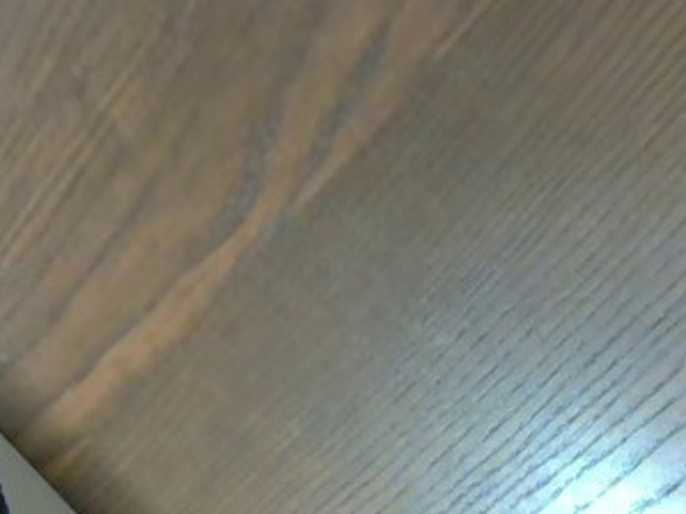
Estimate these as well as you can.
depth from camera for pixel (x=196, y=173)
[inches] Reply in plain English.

The depth of pixel (x=196, y=173) is 11.4 in.

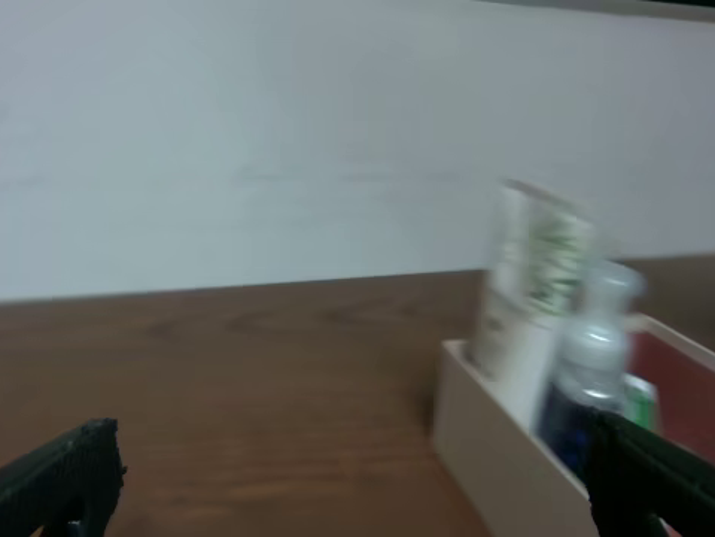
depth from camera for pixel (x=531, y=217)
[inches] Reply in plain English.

The depth of pixel (x=531, y=217) is 11.2 in.

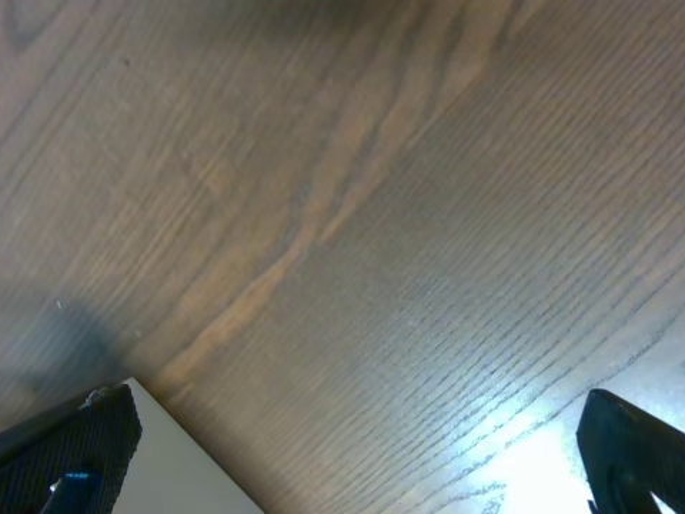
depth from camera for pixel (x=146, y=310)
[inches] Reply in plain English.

The depth of pixel (x=146, y=310) is 12.9 in.

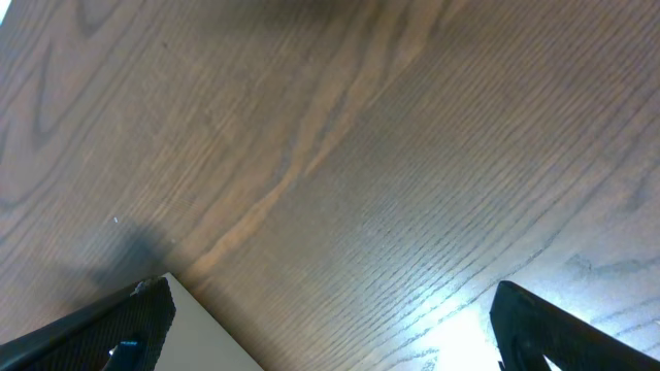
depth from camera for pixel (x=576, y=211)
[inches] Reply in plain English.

The depth of pixel (x=576, y=211) is 9.1 in.

